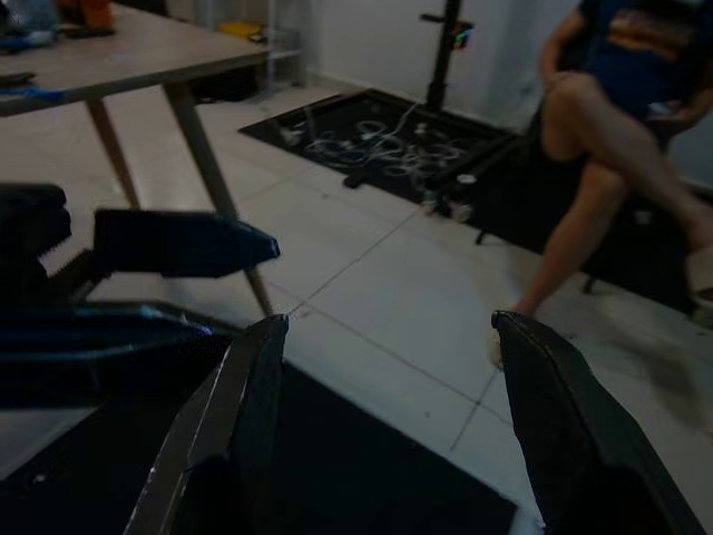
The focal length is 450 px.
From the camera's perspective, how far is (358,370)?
1.115 m

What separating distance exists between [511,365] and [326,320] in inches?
45.51

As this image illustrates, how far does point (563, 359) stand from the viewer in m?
0.083

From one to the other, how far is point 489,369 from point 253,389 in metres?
1.156

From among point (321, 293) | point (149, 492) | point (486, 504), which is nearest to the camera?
point (149, 492)

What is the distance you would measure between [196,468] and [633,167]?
1133 mm

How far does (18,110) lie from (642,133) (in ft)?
3.689

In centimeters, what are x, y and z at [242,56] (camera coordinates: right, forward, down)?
(-20.7, 81.9, -36.9)

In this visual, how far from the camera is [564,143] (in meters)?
1.146

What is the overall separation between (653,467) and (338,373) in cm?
106.8

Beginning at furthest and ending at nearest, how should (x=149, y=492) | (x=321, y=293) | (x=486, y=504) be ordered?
(x=321, y=293)
(x=486, y=504)
(x=149, y=492)

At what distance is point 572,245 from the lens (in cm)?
109.2

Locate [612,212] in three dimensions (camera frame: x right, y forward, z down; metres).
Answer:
(0.587, 1.041, -0.111)

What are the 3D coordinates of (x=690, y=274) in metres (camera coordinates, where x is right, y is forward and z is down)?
(0.711, 0.965, 0.030)

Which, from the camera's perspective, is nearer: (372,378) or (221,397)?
(221,397)

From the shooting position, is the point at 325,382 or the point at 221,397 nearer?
the point at 221,397

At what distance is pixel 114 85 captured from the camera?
672mm

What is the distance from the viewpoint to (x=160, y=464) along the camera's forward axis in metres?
0.066

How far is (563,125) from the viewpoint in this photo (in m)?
1.086

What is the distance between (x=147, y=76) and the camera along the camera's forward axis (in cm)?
70.9

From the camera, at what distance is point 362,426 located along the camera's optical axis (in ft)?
3.241

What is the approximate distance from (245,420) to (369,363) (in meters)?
1.084

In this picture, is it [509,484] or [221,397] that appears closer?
[221,397]
